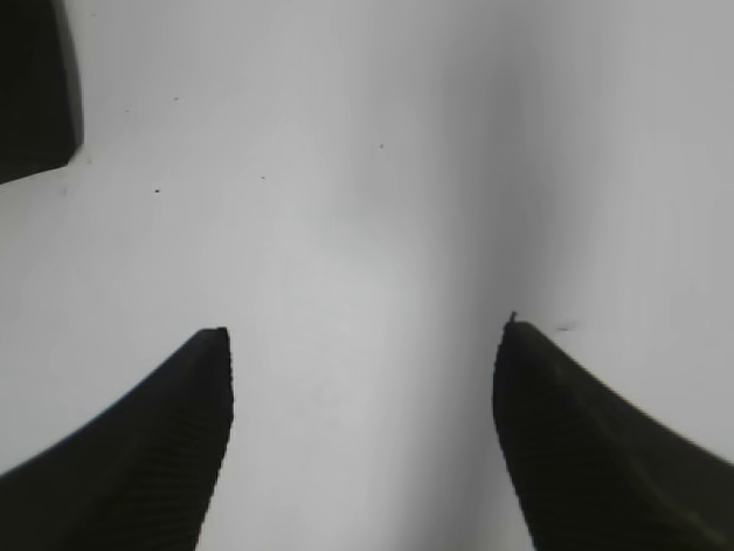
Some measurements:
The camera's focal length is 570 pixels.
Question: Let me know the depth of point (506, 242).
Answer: About 0.307 m

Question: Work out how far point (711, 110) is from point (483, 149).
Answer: About 0.112 m

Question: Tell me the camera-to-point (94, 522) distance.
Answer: About 0.063 m

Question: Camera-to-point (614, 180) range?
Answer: About 0.295 m

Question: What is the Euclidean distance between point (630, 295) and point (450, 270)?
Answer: About 0.096 m

